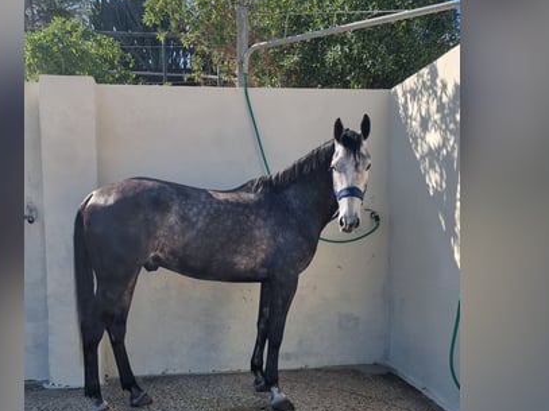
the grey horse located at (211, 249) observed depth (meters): 3.65
